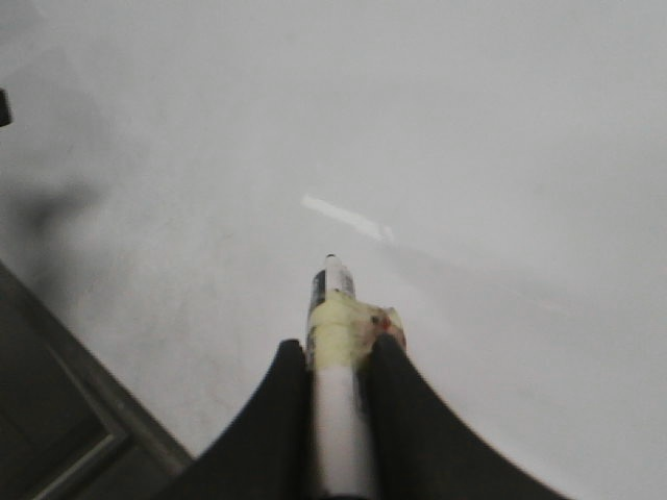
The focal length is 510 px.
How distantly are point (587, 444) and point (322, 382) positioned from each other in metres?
0.14

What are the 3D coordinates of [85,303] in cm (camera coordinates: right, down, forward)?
(-19.4, 5.0, 39.7)

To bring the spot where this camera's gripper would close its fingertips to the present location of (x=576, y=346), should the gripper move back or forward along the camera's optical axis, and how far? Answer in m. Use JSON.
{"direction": "forward", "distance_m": 0.072}

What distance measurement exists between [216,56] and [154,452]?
255mm

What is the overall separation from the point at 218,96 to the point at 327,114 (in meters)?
0.10

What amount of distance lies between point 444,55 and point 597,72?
67 millimetres

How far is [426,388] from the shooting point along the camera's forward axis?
0.294 feet

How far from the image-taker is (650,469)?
172 millimetres

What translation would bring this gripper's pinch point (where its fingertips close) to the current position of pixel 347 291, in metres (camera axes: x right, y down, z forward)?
(0.002, -0.019, 0.004)

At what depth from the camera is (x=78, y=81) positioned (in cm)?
43.6

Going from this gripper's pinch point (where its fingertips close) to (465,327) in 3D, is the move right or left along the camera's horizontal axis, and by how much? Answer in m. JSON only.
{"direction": "right", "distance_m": 0.053}

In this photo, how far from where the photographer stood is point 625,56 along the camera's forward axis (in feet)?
0.62

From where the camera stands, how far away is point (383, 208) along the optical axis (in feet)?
0.80

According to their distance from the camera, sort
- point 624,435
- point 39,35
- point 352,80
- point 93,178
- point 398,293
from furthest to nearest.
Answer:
point 39,35 > point 93,178 > point 352,80 > point 398,293 > point 624,435

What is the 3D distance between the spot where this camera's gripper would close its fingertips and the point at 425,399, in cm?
3.5

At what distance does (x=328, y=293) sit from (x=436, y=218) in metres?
0.12

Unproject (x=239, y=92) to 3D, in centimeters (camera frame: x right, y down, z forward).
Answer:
(-6.1, -9.1, 31.8)

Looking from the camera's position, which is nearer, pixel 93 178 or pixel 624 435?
pixel 624 435

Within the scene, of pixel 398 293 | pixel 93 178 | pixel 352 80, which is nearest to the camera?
pixel 398 293

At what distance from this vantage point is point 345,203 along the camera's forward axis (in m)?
0.26

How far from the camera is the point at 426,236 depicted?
23.0cm

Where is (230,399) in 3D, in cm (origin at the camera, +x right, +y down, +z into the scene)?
(-6.1, 9.2, 29.4)

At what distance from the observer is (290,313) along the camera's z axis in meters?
0.27

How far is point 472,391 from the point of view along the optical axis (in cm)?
21.1

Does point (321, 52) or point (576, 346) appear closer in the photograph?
point (576, 346)

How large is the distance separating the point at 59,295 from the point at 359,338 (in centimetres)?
39.1

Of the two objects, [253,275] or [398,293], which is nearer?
[398,293]
